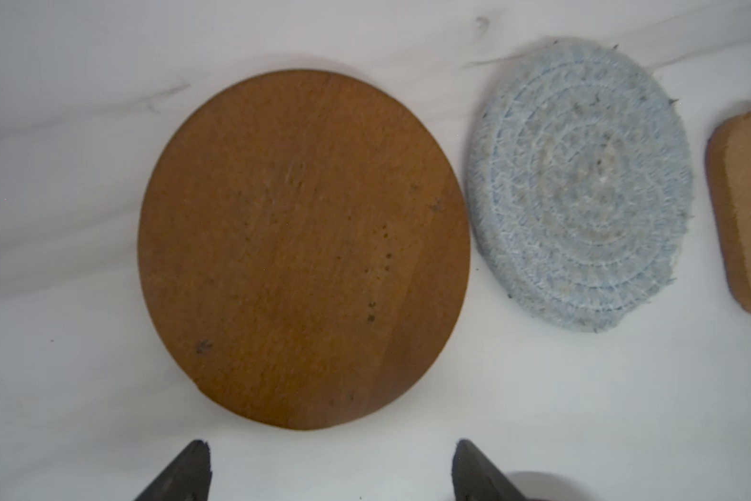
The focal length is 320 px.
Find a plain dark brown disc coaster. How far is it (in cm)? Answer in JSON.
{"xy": [305, 233], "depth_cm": 10.0}
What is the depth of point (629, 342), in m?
0.135
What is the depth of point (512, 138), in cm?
11.9
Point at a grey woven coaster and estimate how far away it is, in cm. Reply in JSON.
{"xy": [579, 177], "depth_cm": 12.3}
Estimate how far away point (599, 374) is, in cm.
13.2
